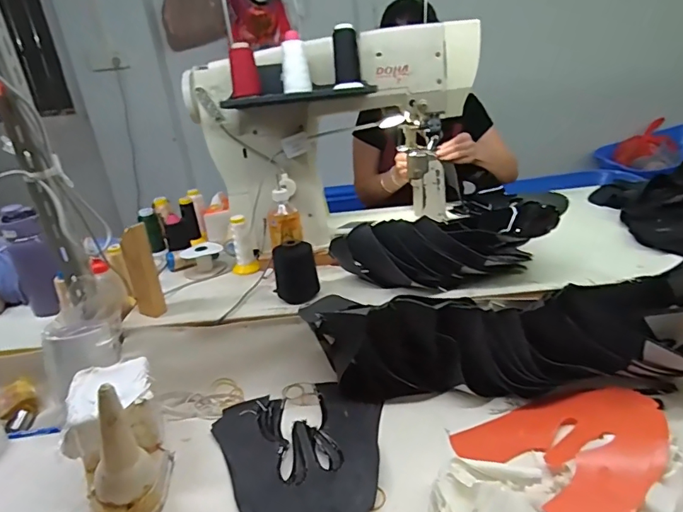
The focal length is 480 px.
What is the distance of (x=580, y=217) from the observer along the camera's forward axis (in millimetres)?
1109

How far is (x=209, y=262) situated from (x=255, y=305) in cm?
23.7

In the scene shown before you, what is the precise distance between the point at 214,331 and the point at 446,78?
2.210 feet

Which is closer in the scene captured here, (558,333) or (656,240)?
(558,333)

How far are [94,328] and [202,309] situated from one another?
0.208 metres

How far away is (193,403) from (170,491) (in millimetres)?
194

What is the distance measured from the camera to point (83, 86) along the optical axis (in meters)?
2.441

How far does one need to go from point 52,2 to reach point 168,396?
2288 millimetres

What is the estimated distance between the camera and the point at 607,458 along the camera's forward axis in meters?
0.601

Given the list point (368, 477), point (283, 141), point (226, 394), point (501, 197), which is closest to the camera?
point (368, 477)

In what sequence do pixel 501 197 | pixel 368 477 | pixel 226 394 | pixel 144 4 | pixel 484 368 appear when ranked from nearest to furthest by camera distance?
pixel 368 477, pixel 484 368, pixel 226 394, pixel 501 197, pixel 144 4

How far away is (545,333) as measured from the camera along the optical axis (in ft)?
2.408

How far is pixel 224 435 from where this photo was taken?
73.4 cm

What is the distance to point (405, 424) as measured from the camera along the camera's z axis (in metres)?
0.720

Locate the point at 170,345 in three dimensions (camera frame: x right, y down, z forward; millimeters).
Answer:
(-304, 158, 859)

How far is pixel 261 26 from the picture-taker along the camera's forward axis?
7.325 ft

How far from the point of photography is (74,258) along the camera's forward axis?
77.1 centimetres

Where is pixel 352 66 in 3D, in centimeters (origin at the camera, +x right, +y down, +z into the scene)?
(2.0, -36.1, 92.1)

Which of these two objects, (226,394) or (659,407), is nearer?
(659,407)

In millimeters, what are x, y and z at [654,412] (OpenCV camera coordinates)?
(424, 211, 654)

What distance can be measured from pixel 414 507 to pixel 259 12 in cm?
218.1

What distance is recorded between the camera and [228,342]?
0.882 meters

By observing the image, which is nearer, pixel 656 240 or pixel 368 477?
pixel 368 477
